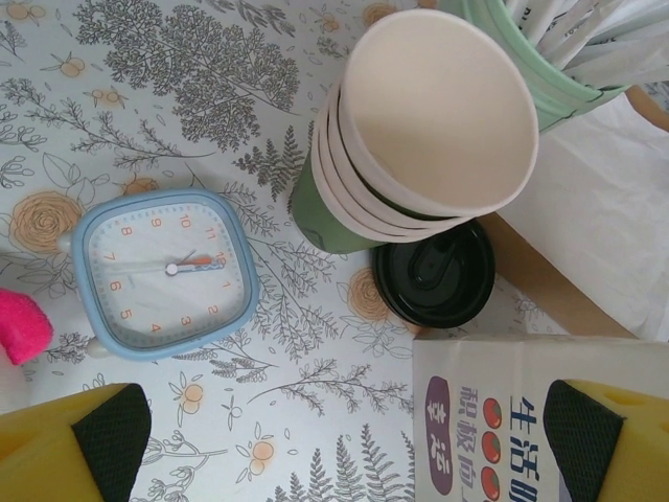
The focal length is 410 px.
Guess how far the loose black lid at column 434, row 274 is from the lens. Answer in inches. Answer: 12in
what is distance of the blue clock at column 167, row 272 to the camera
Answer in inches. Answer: 9in
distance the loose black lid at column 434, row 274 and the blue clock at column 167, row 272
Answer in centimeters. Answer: 18cm
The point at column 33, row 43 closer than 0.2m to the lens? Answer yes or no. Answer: no
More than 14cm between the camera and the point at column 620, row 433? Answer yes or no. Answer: no
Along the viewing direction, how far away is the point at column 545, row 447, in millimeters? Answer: 181mm
